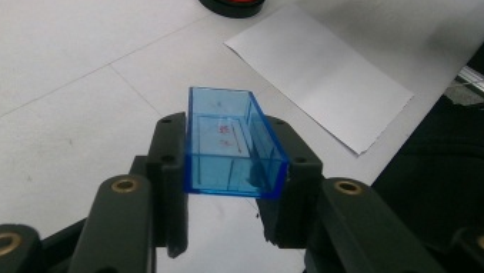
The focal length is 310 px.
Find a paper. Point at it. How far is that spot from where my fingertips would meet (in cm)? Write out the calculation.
Where the fingertips would meet: pixel (212, 156), depth ≈ 10.8 cm
Paper: pixel (341, 90), depth ≈ 26.7 cm
Forward = object depth − fingertip depth = 26.7 − 10.8 = 15.9 cm
Right of the fingertips ≈ 11.9 cm
Down from the fingertips ≈ -6.4 cm
Total distance = √(forward² + right² + down²) = √(15.9² + 11.9² + (-6.4)²) = 20.9 cm
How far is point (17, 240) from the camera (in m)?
0.062
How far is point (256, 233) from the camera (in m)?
0.192
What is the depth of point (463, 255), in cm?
6.5
